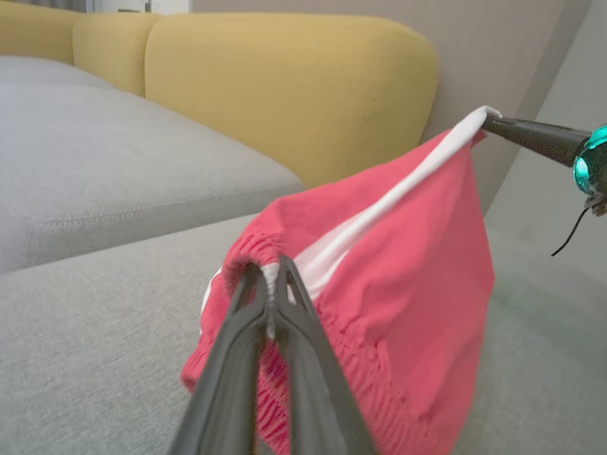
In this photo, does pixel (93, 59) lie less than 0.7 metres from the point the shot was taken from? (Y/N)
=> N
Guess how far pixel (317, 148) is from the lens.
=> 0.735 metres
Checking: how far is pixel (527, 277) from my camera right now?
=> 0.400 metres
Pixel (398, 119) or pixel (13, 177): which one is farther away from the camera?
=> pixel (398, 119)
distance camera pixel (1, 105)
=> 0.726 metres
What's the depth of pixel (191, 90) in this frame?
=> 1.053 metres
